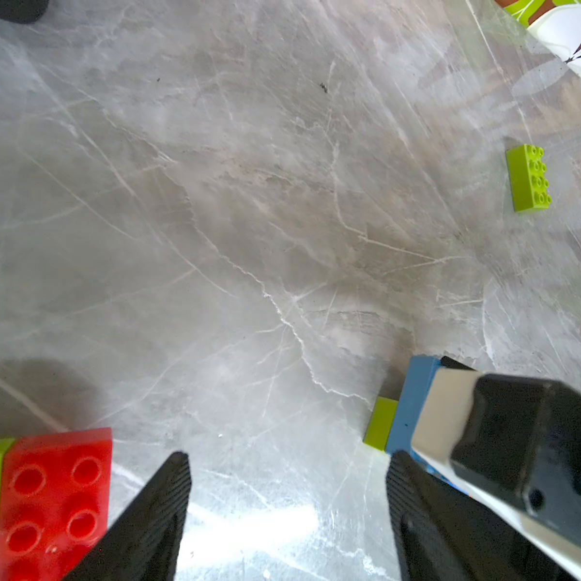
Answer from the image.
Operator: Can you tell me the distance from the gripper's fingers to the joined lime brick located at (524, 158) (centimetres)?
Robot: Estimated at 39.1 cm.
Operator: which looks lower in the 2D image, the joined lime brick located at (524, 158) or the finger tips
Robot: In the 2D image, the finger tips appear lower than the joined lime brick located at (524, 158).
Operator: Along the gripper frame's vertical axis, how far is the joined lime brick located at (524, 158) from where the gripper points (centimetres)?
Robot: Move 4.6 cm up.
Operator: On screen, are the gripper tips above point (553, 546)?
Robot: Yes.
